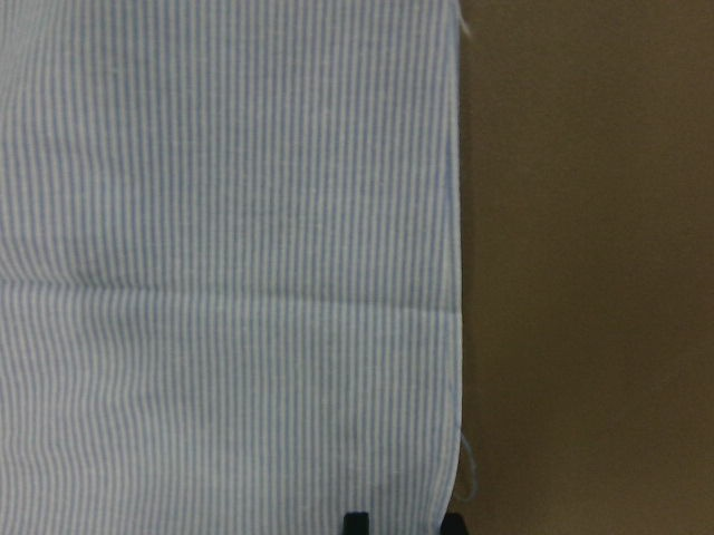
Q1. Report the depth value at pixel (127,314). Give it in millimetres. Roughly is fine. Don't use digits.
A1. One hundred forty-seven millimetres

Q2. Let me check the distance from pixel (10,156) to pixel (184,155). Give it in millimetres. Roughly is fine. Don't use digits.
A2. Forty-four millimetres

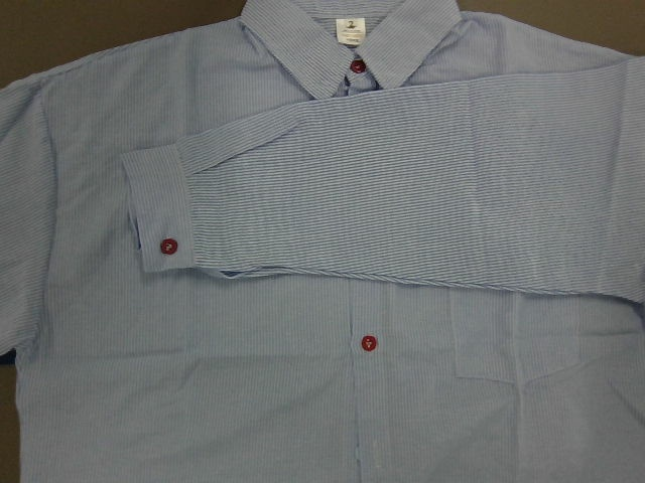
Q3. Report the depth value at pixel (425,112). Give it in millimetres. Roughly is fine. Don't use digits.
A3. Four hundred seven millimetres

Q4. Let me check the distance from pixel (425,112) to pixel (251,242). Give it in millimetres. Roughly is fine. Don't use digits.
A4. One hundred eighty-eight millimetres

